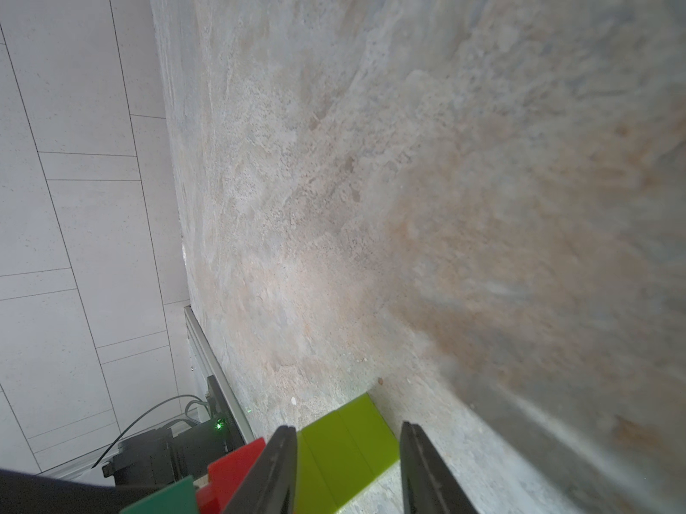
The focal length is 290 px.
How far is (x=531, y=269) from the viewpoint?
0.077 metres

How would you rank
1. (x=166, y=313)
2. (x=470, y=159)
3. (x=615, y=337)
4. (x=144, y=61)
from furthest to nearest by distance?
1. (x=166, y=313)
2. (x=144, y=61)
3. (x=470, y=159)
4. (x=615, y=337)

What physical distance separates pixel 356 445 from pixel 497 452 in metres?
0.058

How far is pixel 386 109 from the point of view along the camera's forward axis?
0.111 metres

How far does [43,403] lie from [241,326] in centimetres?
57.4

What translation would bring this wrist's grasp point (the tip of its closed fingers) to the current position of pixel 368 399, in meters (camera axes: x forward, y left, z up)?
(0.051, -0.011, -0.012)

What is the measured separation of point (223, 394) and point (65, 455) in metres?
0.511

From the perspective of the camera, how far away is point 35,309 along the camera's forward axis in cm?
51.2

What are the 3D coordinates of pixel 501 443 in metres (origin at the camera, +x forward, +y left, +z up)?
(0.091, -0.052, -0.057)

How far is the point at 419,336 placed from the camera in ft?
0.371

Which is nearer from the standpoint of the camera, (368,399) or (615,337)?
(615,337)

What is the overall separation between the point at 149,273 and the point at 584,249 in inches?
27.48

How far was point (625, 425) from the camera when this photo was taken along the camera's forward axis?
0.065 meters

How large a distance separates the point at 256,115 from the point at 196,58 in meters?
0.154

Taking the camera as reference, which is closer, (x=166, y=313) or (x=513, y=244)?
(x=513, y=244)

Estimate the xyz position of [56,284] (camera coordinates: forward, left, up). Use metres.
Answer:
(0.518, 0.511, -0.046)

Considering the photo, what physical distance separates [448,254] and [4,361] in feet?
2.553

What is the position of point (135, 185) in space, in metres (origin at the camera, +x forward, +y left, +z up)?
(0.537, 0.379, 0.121)

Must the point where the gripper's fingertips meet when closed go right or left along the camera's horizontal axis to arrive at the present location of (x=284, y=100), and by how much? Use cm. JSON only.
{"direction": "left", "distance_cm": 3.5}

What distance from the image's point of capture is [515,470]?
8.9 cm

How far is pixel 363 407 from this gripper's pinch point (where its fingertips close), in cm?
4.9

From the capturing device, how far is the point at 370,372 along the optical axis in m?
0.142

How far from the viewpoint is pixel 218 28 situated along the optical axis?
0.235 metres

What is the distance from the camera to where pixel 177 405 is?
726 mm

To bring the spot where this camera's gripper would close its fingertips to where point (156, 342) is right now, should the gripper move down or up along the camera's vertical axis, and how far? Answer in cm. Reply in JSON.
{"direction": "down", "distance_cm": 12.6}

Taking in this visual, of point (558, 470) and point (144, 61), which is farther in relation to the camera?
point (144, 61)

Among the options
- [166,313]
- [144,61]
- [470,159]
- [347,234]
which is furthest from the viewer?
[166,313]
